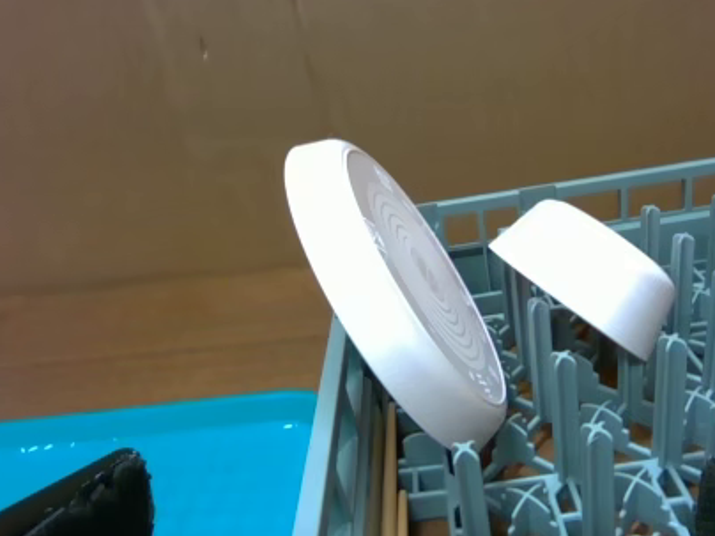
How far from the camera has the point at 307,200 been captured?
9.53 inches

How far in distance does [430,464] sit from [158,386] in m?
0.266

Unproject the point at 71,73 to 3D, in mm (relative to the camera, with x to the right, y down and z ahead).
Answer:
(-284, -196, 609)

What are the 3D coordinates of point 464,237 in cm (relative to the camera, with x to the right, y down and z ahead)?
(11.7, -3.3, 61.2)

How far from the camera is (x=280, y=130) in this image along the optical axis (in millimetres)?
597

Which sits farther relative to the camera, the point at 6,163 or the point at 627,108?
the point at 6,163

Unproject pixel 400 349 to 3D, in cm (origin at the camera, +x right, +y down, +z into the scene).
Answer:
(1.8, 3.2, 22.3)

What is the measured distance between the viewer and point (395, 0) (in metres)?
0.525

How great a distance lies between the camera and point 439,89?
0.553m

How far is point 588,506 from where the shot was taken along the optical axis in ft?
0.745

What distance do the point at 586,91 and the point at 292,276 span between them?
356 millimetres

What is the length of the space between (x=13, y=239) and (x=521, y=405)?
2.065 ft

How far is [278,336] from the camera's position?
0.526 metres

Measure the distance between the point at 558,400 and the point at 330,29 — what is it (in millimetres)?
421

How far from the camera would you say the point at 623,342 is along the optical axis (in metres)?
0.289

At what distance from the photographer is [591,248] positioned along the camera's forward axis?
297 mm

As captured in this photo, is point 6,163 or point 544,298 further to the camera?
point 6,163

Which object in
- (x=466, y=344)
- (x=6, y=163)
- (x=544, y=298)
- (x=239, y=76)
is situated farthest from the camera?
(x=6, y=163)

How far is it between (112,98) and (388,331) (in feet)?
1.667

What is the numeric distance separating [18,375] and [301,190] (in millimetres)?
441

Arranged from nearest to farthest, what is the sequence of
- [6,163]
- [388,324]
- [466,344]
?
[388,324] < [466,344] < [6,163]

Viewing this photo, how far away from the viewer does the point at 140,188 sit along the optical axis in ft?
2.148

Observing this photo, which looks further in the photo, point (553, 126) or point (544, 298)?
point (553, 126)
